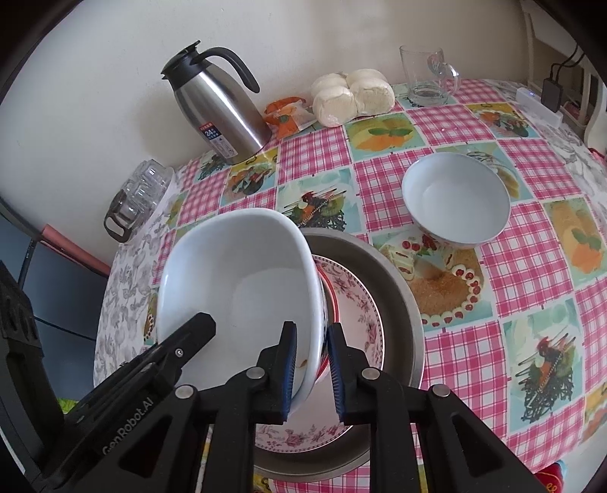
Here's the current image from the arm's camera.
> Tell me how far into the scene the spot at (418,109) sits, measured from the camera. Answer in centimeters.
31.8 centimeters
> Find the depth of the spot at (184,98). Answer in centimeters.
29.9 centimeters
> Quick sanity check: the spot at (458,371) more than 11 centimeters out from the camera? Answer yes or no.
Yes
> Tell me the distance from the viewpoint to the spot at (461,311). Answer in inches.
7.4 inches
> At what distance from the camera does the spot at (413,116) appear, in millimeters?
310 millimeters
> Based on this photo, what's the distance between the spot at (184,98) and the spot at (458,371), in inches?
22.1 inches
